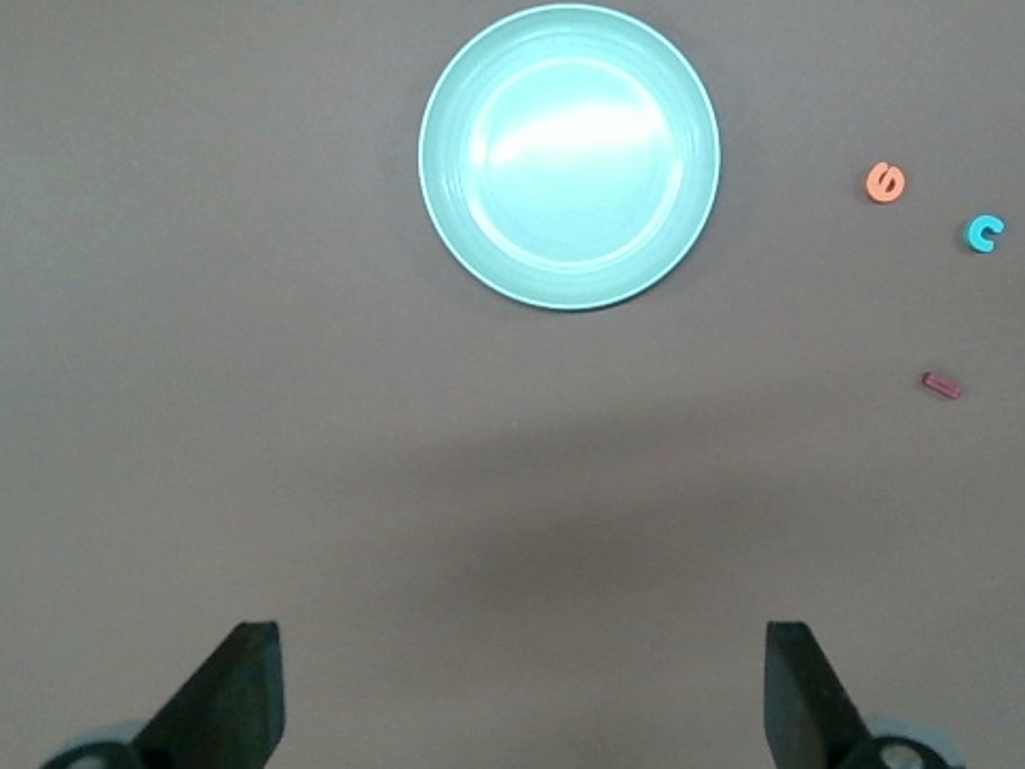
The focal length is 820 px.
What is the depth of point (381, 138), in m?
0.560
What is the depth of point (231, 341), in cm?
57.6
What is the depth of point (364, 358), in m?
0.577
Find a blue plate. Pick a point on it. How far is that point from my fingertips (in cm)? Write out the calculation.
Where the fingertips would meet: at (525, 639), depth ≈ 16.4 cm
Blue plate: at (567, 129), depth ≈ 55.1 cm
Ahead = object depth - fingertip depth = 55.1 - 16.4 = 38.7 cm
Right of the fingertips ≈ 0.4 cm
Down from the fingertips ≈ -19.7 cm
Distance = √(ahead² + right² + down²) = √(38.7² + 0.4² + (-19.7)²) = 43.4 cm
